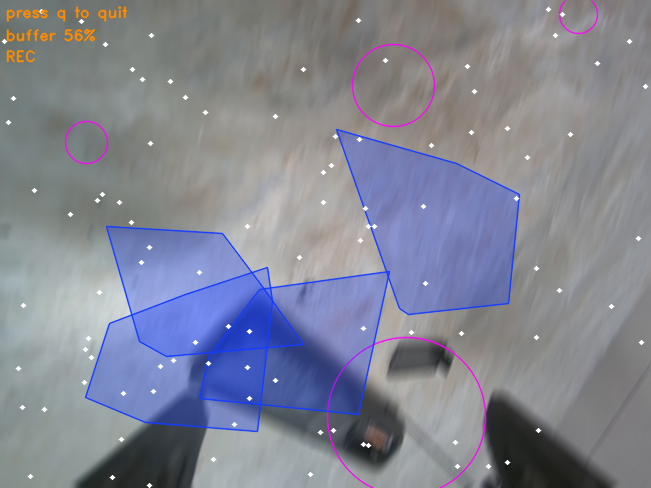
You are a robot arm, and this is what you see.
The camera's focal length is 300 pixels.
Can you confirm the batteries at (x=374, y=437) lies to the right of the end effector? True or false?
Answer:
True.
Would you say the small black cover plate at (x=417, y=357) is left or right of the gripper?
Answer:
right
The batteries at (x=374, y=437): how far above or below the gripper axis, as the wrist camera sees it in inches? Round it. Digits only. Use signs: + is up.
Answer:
-5
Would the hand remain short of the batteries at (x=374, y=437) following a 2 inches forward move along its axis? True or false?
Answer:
True.
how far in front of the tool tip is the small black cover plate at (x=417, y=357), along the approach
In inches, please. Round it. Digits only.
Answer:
4
